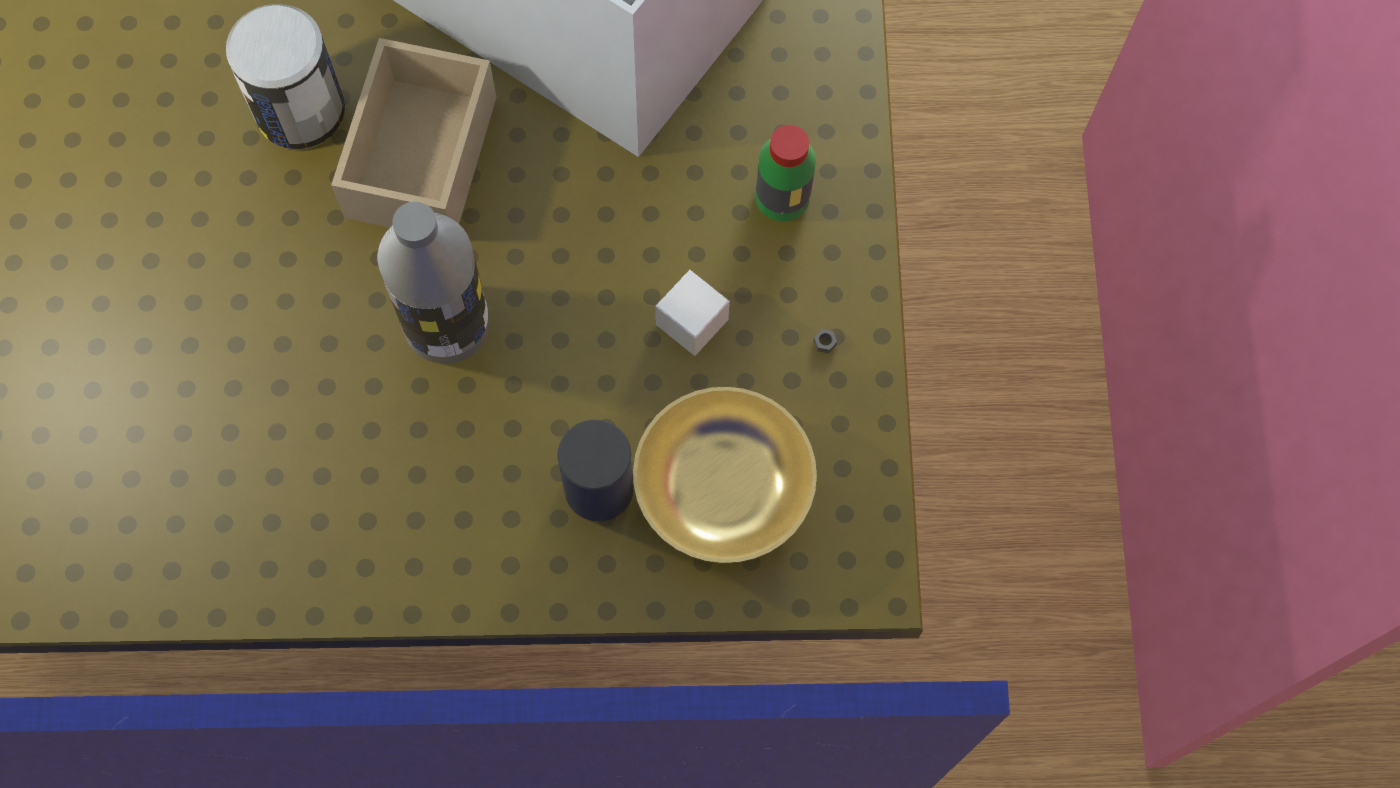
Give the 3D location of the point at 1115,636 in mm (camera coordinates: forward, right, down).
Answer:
(2080, 480, 280)

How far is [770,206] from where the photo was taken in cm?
144.4

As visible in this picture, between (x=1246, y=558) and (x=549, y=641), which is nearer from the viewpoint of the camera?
(x=549, y=641)

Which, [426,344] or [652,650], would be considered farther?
[652,650]

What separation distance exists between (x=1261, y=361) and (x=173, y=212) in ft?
3.12

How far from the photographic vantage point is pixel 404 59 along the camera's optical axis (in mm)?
1459

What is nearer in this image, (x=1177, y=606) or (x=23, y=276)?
(x=23, y=276)

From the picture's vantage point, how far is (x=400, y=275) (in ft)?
4.21

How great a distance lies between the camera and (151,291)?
4.709 feet

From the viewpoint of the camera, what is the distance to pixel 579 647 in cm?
206.7

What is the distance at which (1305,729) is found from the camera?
204.7cm

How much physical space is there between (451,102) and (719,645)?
2.681ft

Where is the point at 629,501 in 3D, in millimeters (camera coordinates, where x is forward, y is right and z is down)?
(1377, -54, 82)

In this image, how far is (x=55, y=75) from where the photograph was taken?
1499mm

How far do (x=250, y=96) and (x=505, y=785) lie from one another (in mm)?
565

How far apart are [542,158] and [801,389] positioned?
0.950ft

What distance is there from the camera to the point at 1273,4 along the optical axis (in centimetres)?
157.3
